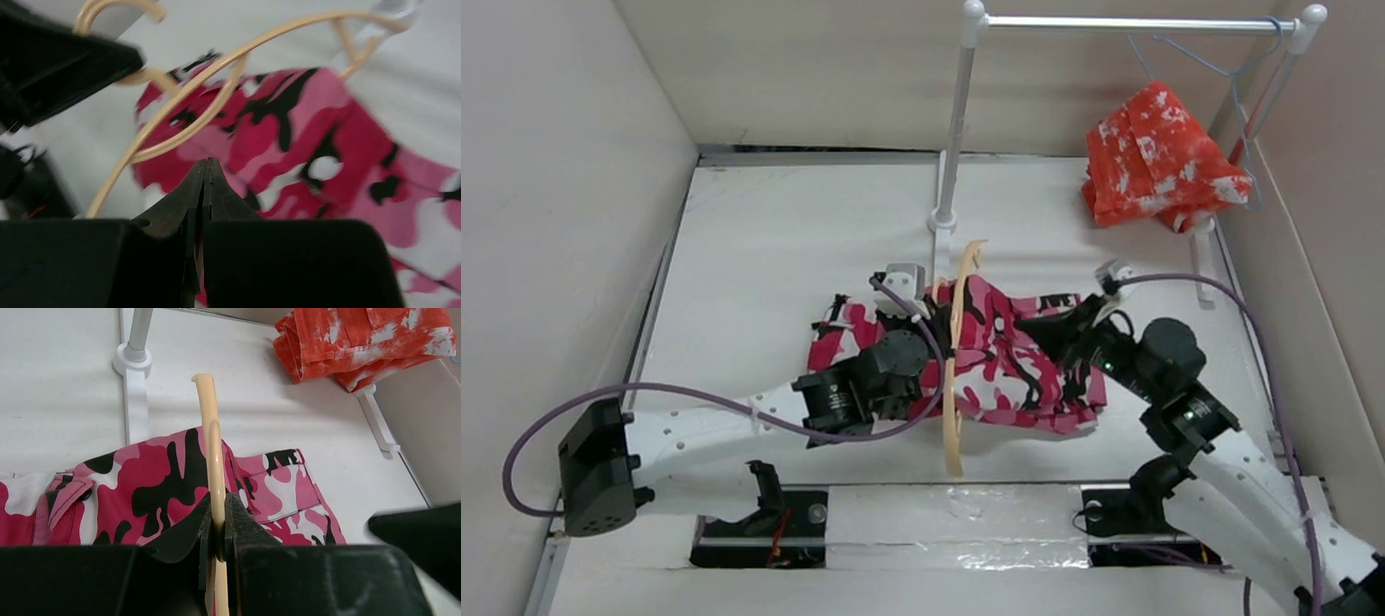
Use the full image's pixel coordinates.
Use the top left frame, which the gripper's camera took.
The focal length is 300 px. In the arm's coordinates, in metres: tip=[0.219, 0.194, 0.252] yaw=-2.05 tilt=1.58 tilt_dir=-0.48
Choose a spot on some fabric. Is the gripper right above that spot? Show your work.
Fabric: at (339, 140)
Spot straight below the gripper: (293, 279)
Gap right in the image ≈ 0.078 m
Gap up in the image ≈ 0.113 m
Image right, in the arm's axes = (cos(yaw), sin(yaw)) = (cos(-2.05), sin(-2.05)) = (-0.461, -0.887)
Image up, in the arm's axes = (-sin(yaw), cos(yaw)) = (0.887, -0.461)
Move = gap right × image right + gap up × image up = 0.078 × (-0.461, -0.887) + 0.113 × (0.887, -0.461) = (0.064, -0.121) m
Goal = tip + move = (0.219, 0.194) + (0.064, -0.121) = (0.283, 0.073) m
Length of the move = √(0.064² + (-0.121)²) = 0.137 m
Lined up (within 0.02 m)? 0.137 ≥ 0.02, so no
